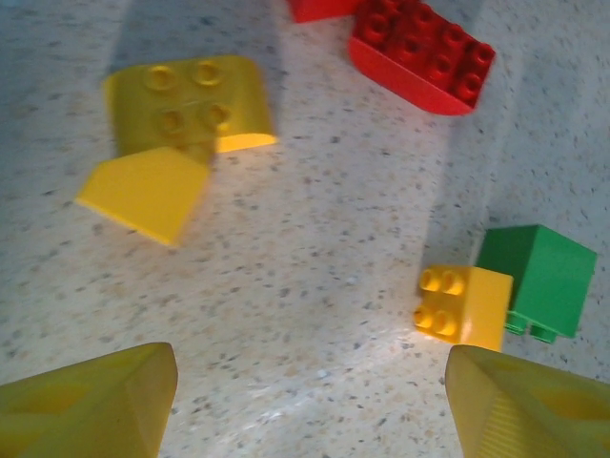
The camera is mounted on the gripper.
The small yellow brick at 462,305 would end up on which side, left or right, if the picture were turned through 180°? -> Left.
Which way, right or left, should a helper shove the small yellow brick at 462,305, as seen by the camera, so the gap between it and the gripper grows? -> Right.
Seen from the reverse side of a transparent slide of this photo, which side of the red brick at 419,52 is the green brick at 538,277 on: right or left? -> Left.
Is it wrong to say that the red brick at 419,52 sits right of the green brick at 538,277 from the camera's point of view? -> Yes.
